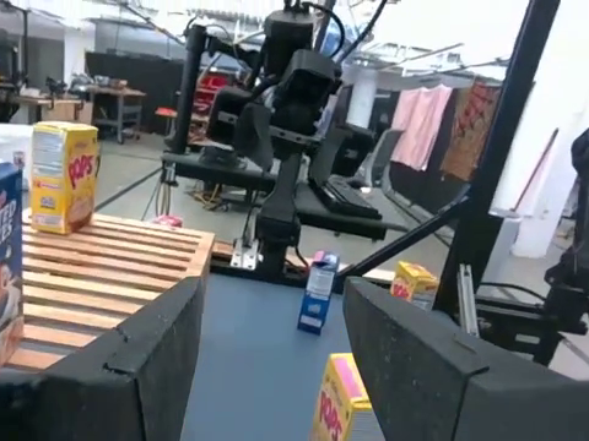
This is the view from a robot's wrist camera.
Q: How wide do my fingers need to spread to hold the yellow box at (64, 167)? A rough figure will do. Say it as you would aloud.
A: eight centimetres
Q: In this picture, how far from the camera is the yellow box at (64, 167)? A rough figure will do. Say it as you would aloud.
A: forty-three centimetres
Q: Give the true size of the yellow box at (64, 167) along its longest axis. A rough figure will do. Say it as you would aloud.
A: twelve centimetres
